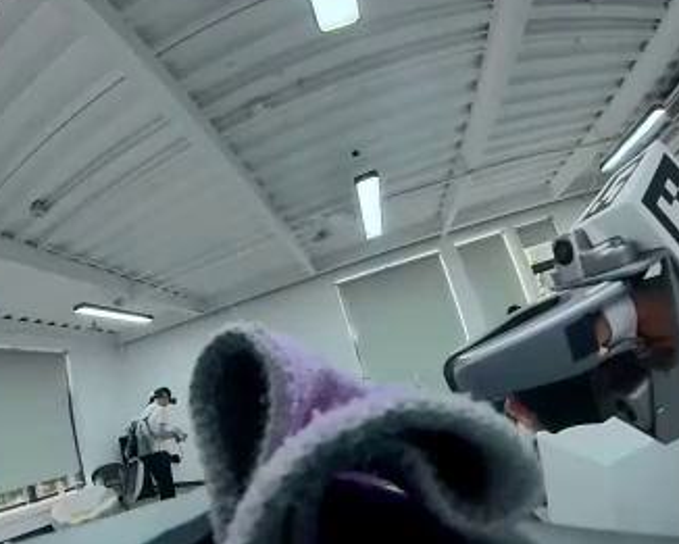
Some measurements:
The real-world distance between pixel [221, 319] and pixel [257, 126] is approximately 11.4 feet.
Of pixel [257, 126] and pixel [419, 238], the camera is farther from pixel [419, 238].
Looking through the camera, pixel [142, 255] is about 9.7 feet away.
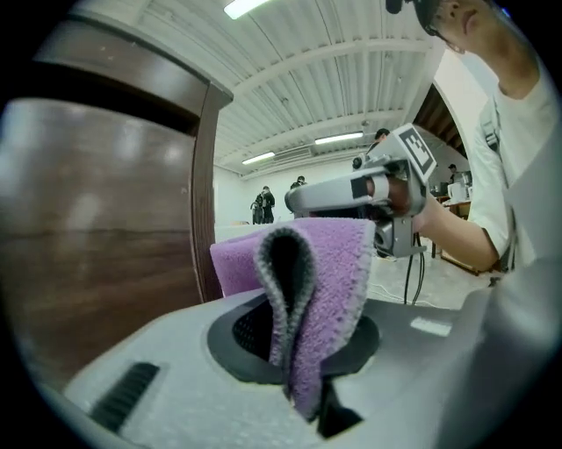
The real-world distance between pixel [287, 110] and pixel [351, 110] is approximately 4.7 feet.
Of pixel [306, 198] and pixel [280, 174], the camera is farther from pixel [280, 174].
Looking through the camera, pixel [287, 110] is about 7.8 feet away.
